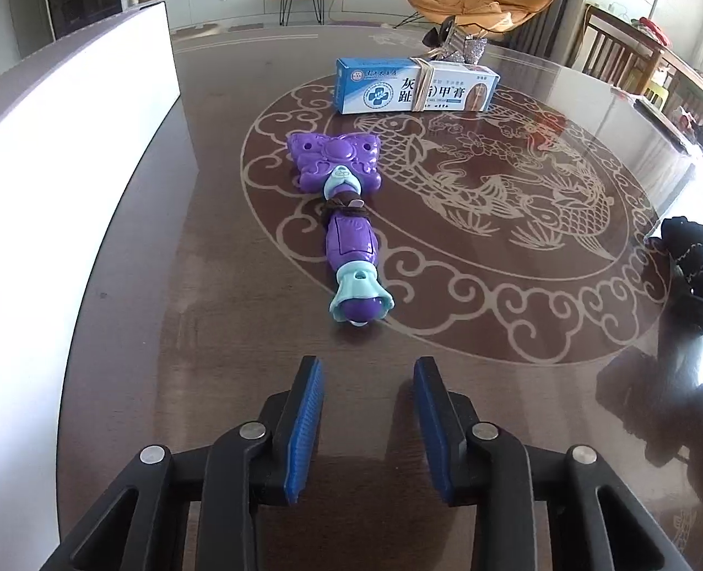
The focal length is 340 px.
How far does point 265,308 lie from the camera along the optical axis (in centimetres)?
14.3

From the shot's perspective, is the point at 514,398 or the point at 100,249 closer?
the point at 514,398

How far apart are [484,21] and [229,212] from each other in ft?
6.253

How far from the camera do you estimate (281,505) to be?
6.5 cm

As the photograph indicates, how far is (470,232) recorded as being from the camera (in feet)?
0.579

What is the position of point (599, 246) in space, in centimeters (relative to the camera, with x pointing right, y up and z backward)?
(16.6, 2.6, -18.1)

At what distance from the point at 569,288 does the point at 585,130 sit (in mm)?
256

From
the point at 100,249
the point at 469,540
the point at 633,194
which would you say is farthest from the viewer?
the point at 633,194

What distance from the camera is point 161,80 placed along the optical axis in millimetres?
211

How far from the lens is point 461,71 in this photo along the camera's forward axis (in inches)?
8.63

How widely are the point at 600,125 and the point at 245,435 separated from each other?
0.475 metres

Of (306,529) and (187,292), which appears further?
(187,292)

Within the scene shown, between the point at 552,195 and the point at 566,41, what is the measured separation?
2559 millimetres

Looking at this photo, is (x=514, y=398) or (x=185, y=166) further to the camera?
(x=185, y=166)

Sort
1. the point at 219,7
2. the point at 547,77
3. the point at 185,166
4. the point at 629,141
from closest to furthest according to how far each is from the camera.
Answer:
the point at 185,166 → the point at 629,141 → the point at 547,77 → the point at 219,7

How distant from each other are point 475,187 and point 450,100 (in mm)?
102

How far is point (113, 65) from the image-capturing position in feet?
0.459

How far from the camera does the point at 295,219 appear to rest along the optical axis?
0.172 m

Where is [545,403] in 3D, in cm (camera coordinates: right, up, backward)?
(8.5, -5.3, -12.5)

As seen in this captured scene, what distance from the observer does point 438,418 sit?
8.5 centimetres

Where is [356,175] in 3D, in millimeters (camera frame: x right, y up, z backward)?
(2, 57, -171)

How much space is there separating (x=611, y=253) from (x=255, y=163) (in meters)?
0.244

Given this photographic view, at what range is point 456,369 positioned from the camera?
5.24 inches
